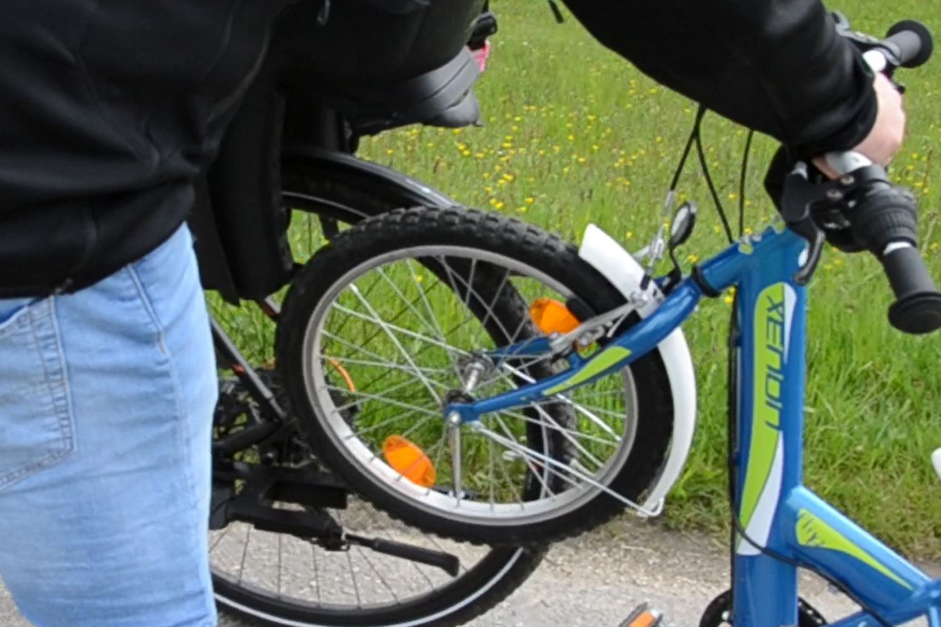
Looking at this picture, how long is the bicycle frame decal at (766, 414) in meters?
0.27 m
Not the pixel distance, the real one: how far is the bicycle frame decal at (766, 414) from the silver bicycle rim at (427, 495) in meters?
0.45 m
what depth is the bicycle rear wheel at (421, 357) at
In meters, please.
2.21 m
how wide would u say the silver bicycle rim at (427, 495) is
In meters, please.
0.37 m
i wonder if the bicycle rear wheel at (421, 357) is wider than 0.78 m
nope
